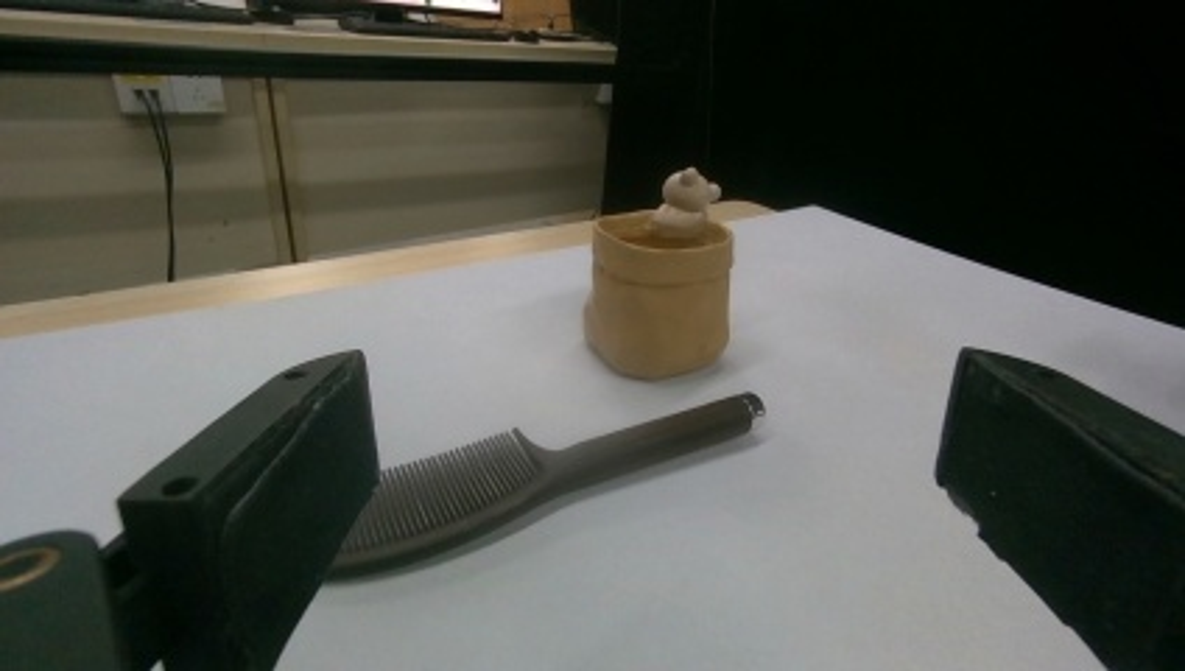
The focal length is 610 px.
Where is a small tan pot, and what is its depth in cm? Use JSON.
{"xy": [660, 294], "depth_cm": 31.2}
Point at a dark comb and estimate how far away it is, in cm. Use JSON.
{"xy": [560, 468], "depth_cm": 25.2}
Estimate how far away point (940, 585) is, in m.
0.234
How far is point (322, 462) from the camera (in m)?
0.078
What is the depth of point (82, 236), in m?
1.155
